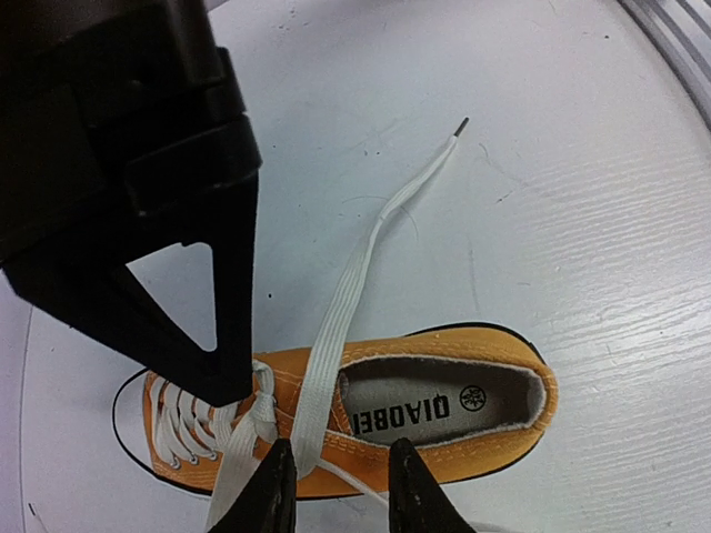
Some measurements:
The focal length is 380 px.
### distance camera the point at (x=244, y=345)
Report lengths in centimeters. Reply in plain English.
In this image, the depth of the point at (x=244, y=345) is roughly 10.6 centimeters.

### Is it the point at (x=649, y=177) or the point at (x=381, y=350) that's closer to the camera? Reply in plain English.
Comparing the point at (x=649, y=177) and the point at (x=381, y=350), the smaller distance from the camera belongs to the point at (x=381, y=350).

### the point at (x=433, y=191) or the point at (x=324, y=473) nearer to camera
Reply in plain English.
When the point at (x=433, y=191) and the point at (x=324, y=473) are compared by distance to the camera, the closer is the point at (x=324, y=473).

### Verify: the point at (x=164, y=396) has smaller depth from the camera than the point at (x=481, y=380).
No

